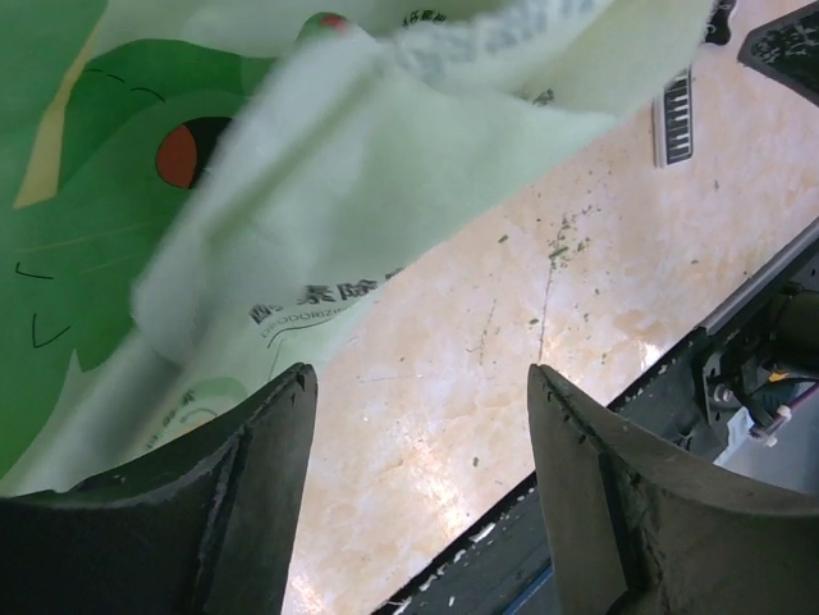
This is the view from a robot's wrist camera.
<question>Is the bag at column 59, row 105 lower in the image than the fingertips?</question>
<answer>No.</answer>
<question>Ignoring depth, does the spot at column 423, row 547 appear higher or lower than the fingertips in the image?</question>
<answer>Lower.</answer>
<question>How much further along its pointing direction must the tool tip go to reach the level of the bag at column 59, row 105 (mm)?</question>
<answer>Approx. 57 millimeters.</answer>
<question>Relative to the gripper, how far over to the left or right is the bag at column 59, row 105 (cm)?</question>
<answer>Left: 9.9 centimeters.</answer>
